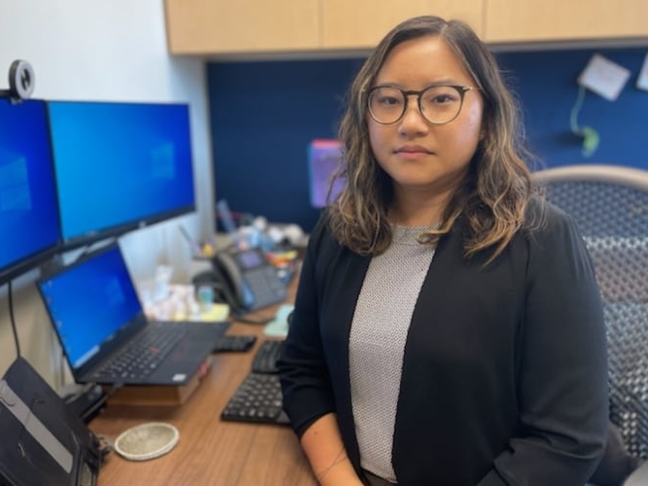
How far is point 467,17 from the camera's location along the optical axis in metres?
1.87

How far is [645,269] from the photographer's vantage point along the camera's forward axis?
107 centimetres

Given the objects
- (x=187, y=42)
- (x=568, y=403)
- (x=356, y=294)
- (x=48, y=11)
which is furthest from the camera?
(x=187, y=42)

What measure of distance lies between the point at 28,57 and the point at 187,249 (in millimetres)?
1047

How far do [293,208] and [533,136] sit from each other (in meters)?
1.07

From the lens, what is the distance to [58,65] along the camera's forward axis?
4.45 feet

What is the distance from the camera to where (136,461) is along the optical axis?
1025 millimetres

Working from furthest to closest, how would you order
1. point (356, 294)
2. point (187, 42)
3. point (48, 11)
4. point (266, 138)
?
point (266, 138)
point (187, 42)
point (48, 11)
point (356, 294)

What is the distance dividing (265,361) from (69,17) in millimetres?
1008

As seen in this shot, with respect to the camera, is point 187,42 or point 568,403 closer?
point 568,403

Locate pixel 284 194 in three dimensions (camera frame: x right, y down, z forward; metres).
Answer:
(-0.18, -0.22, 2.49)

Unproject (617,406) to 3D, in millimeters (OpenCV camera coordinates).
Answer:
(596, 332, 1111)

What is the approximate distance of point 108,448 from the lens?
105 cm

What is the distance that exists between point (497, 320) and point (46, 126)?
100 centimetres

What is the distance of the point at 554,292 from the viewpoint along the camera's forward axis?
2.74 ft

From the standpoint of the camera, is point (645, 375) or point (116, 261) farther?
point (116, 261)

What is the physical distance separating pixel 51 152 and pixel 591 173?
114 cm

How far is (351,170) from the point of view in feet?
3.57

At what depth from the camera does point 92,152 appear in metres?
1.32

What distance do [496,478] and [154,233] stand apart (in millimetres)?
1399

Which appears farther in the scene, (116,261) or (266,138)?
(266,138)

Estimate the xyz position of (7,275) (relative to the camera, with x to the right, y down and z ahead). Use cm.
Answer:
(-60, 6, 103)

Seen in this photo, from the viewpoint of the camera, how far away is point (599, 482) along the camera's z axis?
1060 millimetres
